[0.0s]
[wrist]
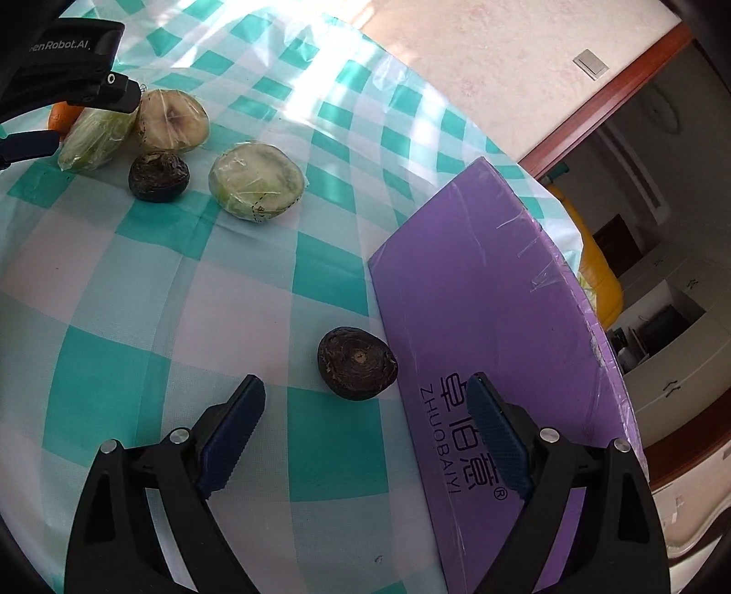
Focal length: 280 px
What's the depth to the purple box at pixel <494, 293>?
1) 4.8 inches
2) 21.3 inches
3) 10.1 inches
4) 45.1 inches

1

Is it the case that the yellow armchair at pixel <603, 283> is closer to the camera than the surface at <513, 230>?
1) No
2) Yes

1

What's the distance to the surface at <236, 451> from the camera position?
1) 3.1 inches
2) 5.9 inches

1

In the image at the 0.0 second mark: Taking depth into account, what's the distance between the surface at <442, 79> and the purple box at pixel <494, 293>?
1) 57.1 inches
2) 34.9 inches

2

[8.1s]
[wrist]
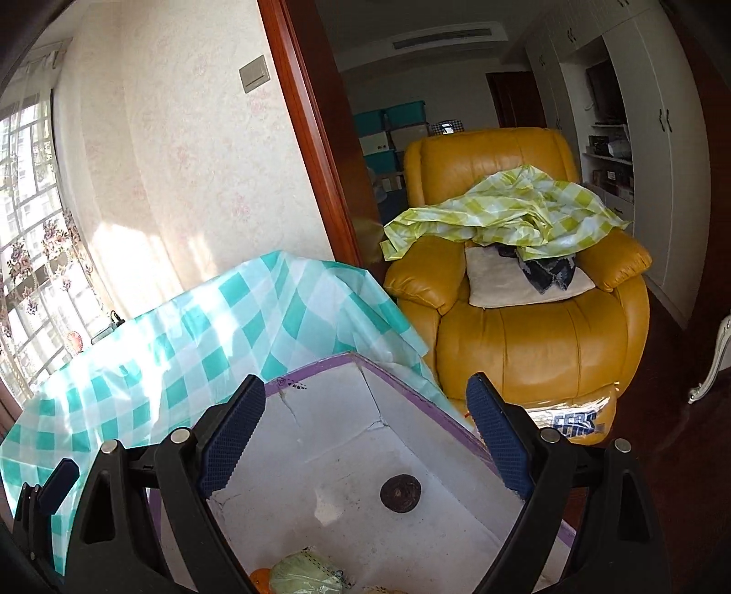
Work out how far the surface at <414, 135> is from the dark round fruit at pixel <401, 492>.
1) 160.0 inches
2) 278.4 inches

1

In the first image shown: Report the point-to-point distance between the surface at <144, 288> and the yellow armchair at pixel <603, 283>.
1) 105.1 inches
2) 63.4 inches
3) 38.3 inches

2

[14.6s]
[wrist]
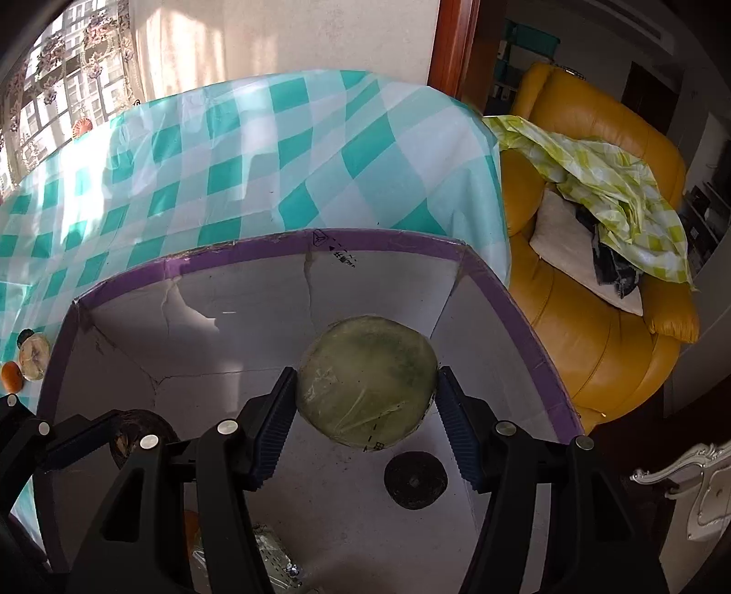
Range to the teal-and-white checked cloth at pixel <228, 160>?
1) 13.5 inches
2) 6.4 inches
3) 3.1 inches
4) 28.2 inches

1

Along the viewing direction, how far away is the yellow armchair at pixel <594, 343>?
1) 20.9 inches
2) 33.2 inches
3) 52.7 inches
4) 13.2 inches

1

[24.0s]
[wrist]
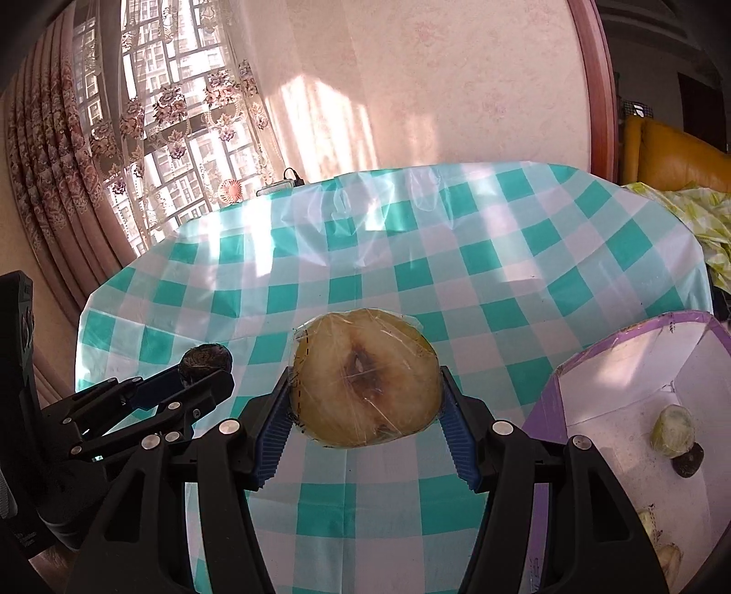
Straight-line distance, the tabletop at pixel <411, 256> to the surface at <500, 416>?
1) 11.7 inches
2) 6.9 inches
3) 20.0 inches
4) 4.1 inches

1

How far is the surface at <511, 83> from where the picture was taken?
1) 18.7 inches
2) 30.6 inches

1

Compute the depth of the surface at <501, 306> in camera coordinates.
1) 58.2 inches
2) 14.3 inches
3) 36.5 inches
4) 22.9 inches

2

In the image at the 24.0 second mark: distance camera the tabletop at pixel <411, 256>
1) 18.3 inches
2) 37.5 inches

1

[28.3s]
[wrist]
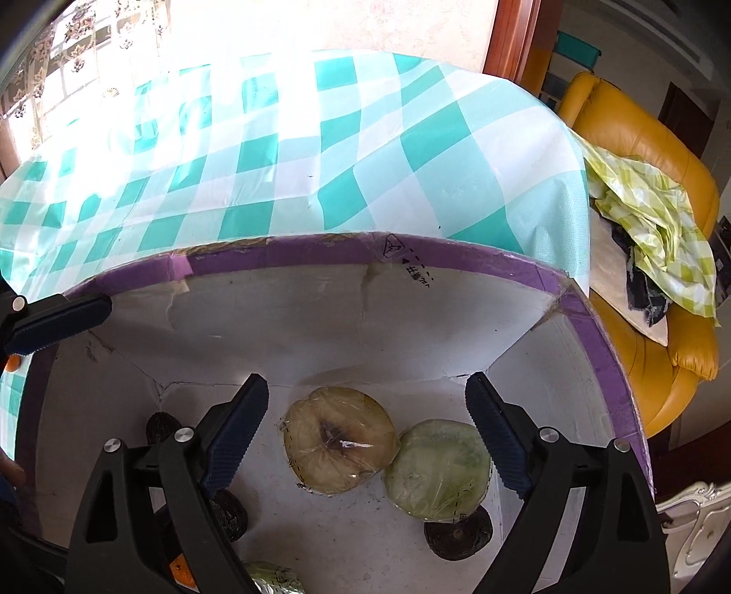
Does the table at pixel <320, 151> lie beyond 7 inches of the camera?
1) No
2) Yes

2

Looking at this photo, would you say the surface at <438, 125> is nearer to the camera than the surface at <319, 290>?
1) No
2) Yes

1

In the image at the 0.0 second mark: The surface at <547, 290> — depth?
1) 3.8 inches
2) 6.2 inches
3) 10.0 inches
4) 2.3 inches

1

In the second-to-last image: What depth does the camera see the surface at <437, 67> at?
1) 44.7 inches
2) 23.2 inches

2

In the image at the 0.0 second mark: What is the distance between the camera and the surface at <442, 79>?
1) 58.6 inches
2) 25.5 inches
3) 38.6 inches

2

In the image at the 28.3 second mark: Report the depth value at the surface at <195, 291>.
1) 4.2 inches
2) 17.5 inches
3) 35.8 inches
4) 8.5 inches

1

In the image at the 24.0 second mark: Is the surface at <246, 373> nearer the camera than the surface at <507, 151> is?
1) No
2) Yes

2

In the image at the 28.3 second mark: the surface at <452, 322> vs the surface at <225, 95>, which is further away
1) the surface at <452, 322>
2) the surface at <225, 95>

2

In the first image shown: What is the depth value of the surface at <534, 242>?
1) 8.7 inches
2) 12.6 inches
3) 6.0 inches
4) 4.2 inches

4

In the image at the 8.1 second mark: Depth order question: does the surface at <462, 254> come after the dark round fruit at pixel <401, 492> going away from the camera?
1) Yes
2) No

1

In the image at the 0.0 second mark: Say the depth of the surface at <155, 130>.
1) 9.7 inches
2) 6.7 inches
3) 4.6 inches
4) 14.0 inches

3

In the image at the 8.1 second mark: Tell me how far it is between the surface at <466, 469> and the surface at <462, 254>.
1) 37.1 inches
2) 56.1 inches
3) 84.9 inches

1

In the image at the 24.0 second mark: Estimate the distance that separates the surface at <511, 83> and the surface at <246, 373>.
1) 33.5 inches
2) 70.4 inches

1

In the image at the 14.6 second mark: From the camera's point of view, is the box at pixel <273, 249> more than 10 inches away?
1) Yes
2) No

2

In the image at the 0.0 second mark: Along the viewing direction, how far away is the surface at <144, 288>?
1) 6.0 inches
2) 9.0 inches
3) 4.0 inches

3

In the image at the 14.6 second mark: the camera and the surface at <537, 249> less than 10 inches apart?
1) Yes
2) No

2

